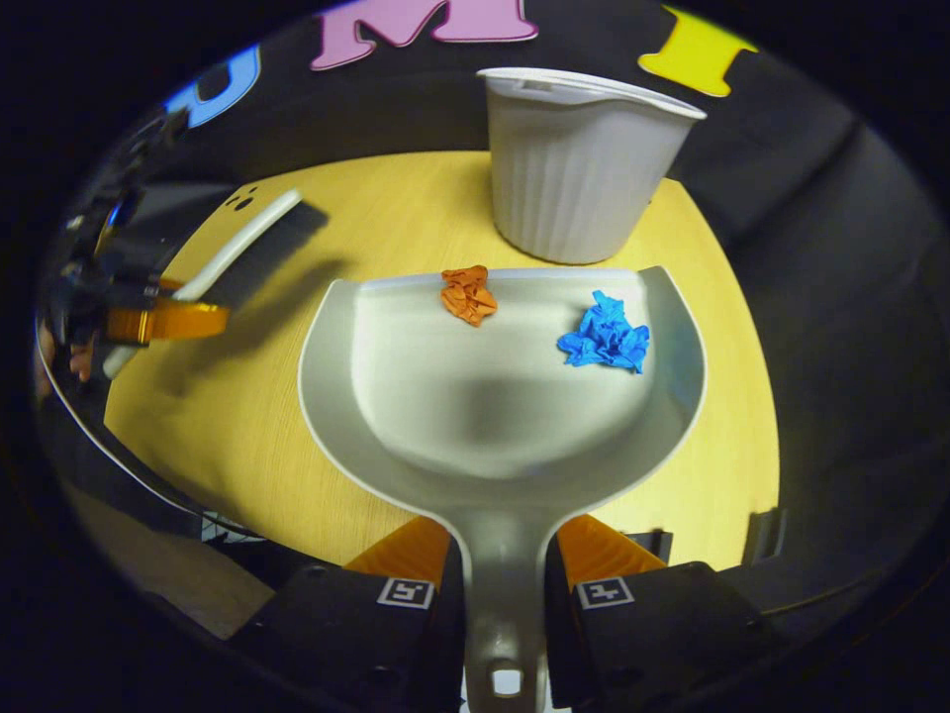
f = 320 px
Q1. How wide is the orange paper ball at [466, 293] from the gripper's point of view? A rough figure will do.
A1. 0.03 meters

Q2. Measure how far the grey dustpan at [502, 416] and the white ribbed bin at [576, 163] are from each other.
(1) 1.66 meters (2) 0.22 meters (3) 0.43 meters (4) 0.85 meters
A2. (2)

Q3. How far is the orange paper ball at [466, 293] from the blue paper ball at [605, 335]?
(1) 0.08 meters (2) 0.17 meters (3) 0.04 meters
A3. (1)

Q4. Of the grey dustpan and the white ribbed bin, which sits deeper in the scene?
(1) the grey dustpan (2) the white ribbed bin
A4. (2)

